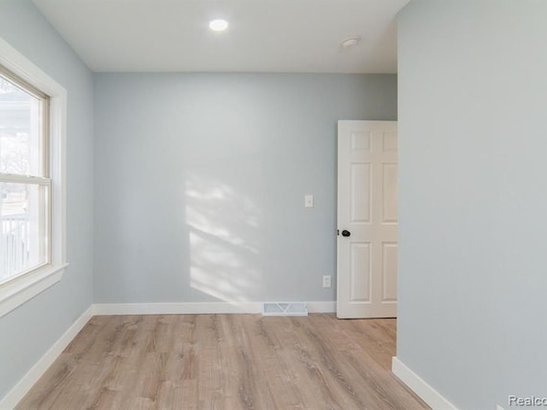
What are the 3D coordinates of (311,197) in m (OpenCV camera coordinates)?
(0.40, -0.08, 3.77)

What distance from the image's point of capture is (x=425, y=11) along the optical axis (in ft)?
7.16

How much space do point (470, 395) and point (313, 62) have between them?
2.89 metres

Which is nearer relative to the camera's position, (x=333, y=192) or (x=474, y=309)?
(x=474, y=309)

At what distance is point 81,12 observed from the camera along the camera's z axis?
238cm

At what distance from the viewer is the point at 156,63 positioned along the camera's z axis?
131 inches

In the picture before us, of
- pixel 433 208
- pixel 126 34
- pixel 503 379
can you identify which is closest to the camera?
pixel 503 379

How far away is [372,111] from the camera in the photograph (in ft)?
12.4

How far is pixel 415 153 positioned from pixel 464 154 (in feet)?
1.42

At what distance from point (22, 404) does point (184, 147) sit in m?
2.45

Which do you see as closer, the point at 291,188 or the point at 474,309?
the point at 474,309

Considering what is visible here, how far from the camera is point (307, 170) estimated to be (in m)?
3.76

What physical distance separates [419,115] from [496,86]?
59 centimetres

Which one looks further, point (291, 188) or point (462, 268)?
point (291, 188)

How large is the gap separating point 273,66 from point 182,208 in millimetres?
1699

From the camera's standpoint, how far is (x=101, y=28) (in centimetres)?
262

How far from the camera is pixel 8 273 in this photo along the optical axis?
2.12 m

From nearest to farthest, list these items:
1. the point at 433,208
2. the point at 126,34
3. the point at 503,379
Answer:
the point at 503,379 < the point at 433,208 < the point at 126,34

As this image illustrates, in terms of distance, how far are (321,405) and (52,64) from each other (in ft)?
9.81

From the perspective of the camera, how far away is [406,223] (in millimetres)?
2382

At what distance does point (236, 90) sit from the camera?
3654 mm

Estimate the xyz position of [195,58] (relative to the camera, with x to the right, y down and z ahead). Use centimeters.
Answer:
(-72, -135, 322)

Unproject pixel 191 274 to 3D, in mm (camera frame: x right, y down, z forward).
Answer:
(-865, 730, 3658)
